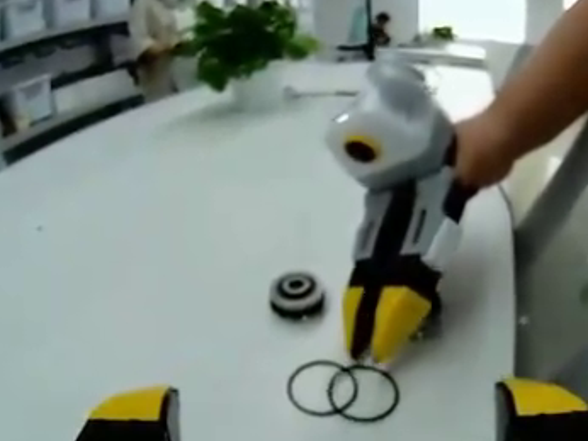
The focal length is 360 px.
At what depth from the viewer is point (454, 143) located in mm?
241

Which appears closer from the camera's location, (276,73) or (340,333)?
(340,333)

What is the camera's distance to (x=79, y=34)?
6.450ft

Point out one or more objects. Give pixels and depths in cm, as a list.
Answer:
- person [167,11]: 145.4 cm
- leafy potted plant [242,44]: 78.8 cm

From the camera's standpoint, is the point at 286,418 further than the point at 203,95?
No

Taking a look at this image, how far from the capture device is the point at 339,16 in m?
4.171

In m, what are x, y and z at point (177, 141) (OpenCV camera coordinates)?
(-0.250, -0.167, 0.730)

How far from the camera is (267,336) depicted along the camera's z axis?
25.5 cm

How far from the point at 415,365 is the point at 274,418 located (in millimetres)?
99

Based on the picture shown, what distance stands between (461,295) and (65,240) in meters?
0.463

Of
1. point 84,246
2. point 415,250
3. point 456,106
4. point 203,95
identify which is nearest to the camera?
point 415,250

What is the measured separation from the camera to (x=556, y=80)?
0.739 ft

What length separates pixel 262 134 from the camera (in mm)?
704

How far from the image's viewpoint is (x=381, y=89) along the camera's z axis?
218 mm

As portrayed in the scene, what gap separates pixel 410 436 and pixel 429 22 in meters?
5.101

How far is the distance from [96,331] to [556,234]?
43.2 cm

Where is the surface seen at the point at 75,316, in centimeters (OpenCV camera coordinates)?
(-20.5, 8.7, 28.3)

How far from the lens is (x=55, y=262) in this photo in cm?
36.4
